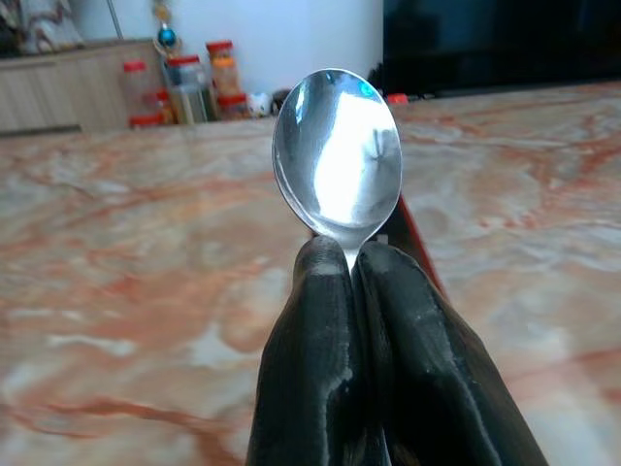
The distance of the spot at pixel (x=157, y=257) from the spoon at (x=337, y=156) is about 32 cm.
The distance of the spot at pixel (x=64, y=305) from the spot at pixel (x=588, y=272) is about 43 cm.
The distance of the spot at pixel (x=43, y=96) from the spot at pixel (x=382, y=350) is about 116 cm.
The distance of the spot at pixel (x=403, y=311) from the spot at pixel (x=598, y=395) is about 21 cm.
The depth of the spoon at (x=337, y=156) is 12 cm.
